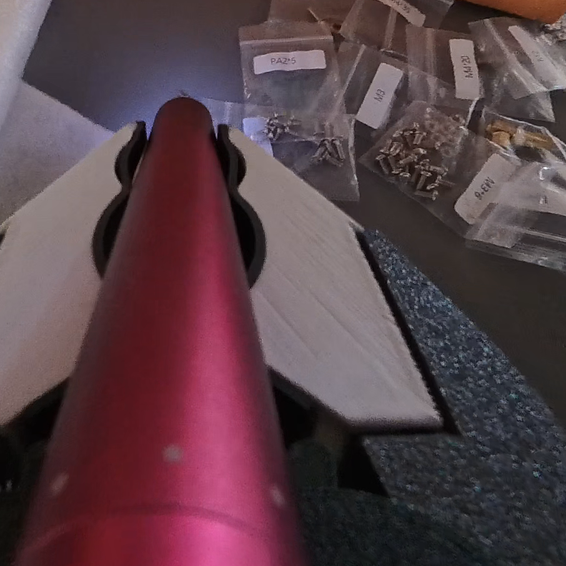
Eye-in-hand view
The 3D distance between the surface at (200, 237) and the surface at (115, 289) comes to 0.017 m.
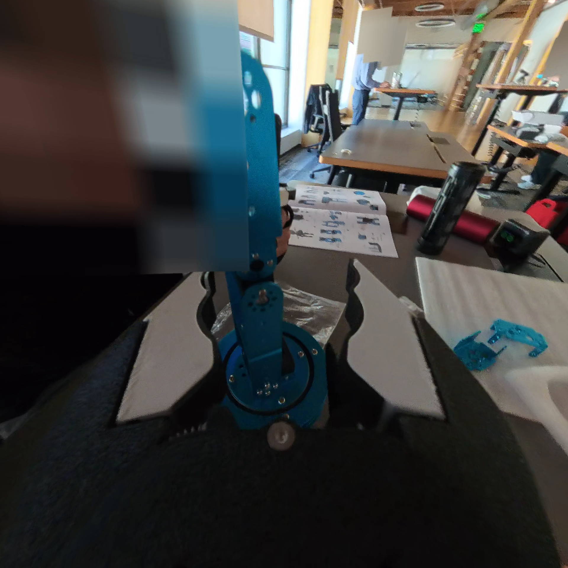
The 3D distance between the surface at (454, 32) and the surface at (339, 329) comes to 7.746 m.
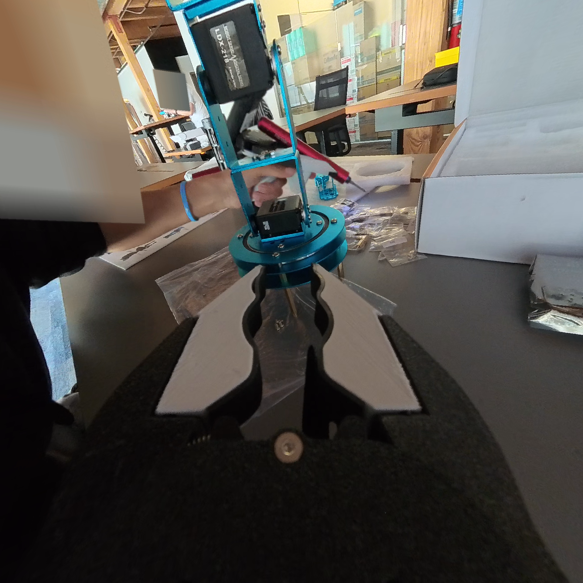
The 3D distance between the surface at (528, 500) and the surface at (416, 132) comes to 2.848 m.
